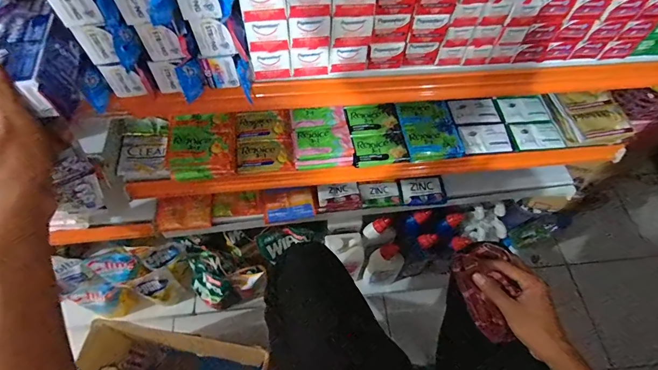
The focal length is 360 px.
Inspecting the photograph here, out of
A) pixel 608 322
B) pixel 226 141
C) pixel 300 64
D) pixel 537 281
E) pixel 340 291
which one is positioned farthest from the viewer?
pixel 608 322

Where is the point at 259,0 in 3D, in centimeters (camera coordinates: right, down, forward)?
(-6.6, -17.7, 34.9)

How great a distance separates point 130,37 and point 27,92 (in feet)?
0.328

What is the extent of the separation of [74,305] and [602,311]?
59.62 inches

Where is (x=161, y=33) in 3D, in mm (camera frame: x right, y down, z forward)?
(-163, -148, 354)

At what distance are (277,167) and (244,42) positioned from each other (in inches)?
9.51

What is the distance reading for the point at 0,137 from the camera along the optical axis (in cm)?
29.6

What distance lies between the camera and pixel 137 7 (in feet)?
1.079

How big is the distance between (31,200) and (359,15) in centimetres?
35.0

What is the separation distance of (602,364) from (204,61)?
138.7 centimetres

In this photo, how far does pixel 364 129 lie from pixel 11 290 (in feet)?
1.655

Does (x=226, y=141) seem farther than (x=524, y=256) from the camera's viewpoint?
No

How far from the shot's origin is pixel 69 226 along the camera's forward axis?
684mm

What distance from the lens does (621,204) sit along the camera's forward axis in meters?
1.265

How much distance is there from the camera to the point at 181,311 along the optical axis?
0.956 meters

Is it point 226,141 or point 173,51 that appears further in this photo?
point 226,141

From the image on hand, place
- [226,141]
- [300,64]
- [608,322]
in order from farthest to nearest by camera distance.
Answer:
[608,322] → [226,141] → [300,64]

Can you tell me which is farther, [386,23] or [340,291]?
[340,291]

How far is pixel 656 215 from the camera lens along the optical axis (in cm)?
125.1

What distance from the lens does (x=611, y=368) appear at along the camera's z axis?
1.103 meters

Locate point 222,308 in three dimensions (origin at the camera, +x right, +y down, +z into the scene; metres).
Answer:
(-0.274, 0.318, 0.939)

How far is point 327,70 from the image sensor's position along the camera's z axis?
0.438m

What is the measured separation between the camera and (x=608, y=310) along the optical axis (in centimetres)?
117.7
